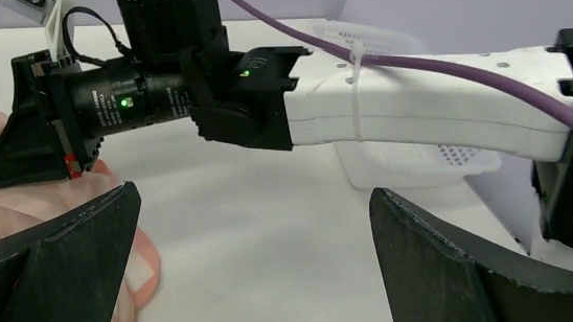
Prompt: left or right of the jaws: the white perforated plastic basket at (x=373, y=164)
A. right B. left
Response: A

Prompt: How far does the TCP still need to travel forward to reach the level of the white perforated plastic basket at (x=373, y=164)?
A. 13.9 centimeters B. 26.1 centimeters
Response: B

